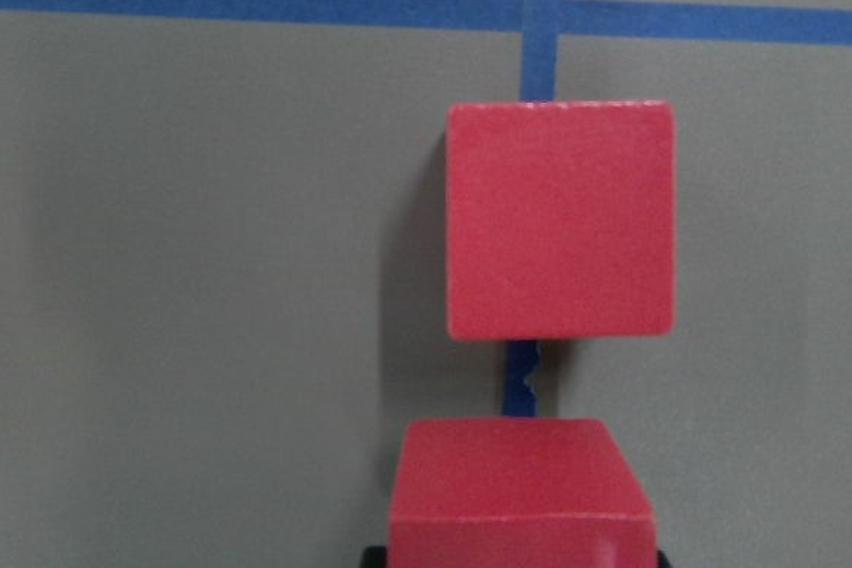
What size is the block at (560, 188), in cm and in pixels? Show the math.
Actual span ≈ 5.0 cm
Endpoints: (560, 103), (560, 336)
Apparent span = 336 - 103 = 233 px
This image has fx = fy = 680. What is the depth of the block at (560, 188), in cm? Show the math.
Depth = focal length × actual span / apparent span = 680 × 5.0 / 233 = 14.6 cm
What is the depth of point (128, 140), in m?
0.195
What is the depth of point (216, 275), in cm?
19.6
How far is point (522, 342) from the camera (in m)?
0.196
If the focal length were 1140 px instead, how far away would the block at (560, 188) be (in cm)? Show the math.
Depth = focal length × actual span / apparent span = 1140 × 5.0 / 233 = 24.5 cm
